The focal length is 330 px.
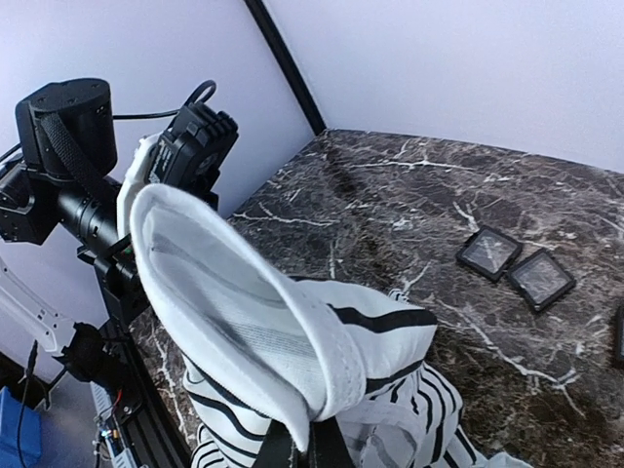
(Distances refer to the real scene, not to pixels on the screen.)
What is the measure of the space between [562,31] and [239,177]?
73.1cm

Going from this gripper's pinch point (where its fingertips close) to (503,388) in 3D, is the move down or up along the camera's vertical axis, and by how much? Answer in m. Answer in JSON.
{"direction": "down", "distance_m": 0.108}

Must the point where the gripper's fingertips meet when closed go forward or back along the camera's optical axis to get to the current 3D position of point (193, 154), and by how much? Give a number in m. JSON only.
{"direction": "forward", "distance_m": 0.042}

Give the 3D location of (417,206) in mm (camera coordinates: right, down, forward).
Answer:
(187, -46, 522)

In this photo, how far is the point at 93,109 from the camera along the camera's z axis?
165 mm

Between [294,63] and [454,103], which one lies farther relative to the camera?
[294,63]

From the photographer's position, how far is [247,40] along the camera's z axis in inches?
28.62

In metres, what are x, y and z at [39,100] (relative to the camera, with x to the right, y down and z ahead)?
(-0.169, -0.086, 0.156)

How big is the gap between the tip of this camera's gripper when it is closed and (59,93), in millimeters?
223

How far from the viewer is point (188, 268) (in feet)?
0.259

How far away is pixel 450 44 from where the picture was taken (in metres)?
0.474

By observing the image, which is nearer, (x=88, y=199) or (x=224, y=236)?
(x=224, y=236)

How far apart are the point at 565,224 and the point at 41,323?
76.9 cm

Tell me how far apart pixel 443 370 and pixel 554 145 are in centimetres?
42.0

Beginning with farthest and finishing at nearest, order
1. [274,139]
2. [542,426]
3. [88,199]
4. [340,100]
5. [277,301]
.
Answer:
1. [274,139]
2. [340,100]
3. [542,426]
4. [88,199]
5. [277,301]

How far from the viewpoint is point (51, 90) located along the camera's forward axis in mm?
164

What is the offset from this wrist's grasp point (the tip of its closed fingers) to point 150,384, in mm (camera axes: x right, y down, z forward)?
(-261, 205, 398)

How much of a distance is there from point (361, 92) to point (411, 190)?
0.981 ft

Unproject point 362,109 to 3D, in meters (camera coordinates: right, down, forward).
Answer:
(0.140, -0.296, 0.746)

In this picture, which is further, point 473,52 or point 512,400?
point 473,52

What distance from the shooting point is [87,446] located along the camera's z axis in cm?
43.4

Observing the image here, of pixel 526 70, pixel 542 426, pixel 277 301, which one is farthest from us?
pixel 526 70

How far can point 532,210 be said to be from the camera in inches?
16.08

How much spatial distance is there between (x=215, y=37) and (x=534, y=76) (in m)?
0.668

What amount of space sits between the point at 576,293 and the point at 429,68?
1.505 feet

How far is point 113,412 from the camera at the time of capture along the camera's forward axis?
46.3 centimetres

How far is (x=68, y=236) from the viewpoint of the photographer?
58.7 centimetres
